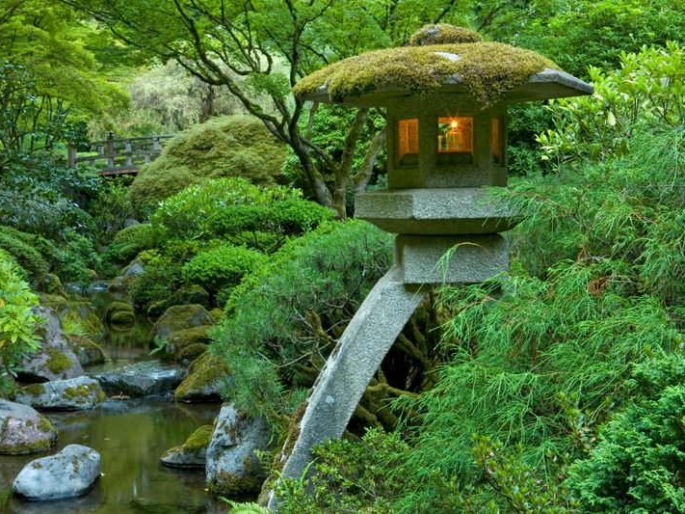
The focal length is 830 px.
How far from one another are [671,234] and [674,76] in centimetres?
271

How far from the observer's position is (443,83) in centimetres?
455

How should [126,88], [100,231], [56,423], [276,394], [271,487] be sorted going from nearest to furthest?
1. [271,487]
2. [276,394]
3. [56,423]
4. [100,231]
5. [126,88]

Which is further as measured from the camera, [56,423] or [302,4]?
[302,4]

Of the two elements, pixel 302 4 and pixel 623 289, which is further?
pixel 302 4

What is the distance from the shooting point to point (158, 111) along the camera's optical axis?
30.6m

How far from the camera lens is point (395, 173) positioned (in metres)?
5.11

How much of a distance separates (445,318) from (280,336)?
134 cm

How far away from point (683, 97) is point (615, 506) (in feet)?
14.2

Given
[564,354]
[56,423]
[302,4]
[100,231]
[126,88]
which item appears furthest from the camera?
[126,88]

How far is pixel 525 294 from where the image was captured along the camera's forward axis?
411cm

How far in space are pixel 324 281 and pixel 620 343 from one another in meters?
3.10

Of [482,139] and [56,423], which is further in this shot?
[56,423]

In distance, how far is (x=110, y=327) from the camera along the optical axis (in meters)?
15.4

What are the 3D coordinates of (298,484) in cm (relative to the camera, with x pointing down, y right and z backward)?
(123, -24, -450)

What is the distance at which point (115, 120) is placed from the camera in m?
30.3

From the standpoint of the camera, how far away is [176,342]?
1225 cm

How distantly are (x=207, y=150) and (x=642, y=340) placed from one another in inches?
673

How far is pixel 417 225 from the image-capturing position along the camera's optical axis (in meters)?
4.93

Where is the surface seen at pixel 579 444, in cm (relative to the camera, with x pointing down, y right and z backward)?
(73, 92, -325)

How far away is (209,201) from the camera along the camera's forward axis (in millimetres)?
15060

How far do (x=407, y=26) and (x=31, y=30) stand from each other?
6015mm

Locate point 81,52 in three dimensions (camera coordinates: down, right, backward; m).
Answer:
(-3.44, -4.40, -13.90)
